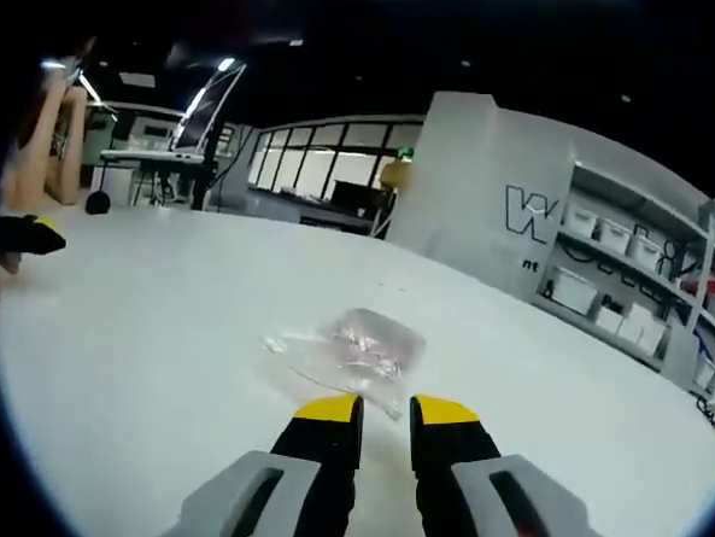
Query: Please report the distance between the lens and point column 467, row 116.
Result: 7.5 feet
Query: camera to point column 485, row 206 distance pls
Result: 7.6 feet
Query: Give me the range from the camera to point column 335, row 360.
Result: 0.6 feet
Query: which of point column 481, row 133 and point column 384, row 244 does the camera see from farther away
Result: Point column 481, row 133
Query: Camera-to-point column 462, row 186 range?
Result: 7.9 feet
Query: the depth at point column 576, row 360?
Result: 1.0 feet
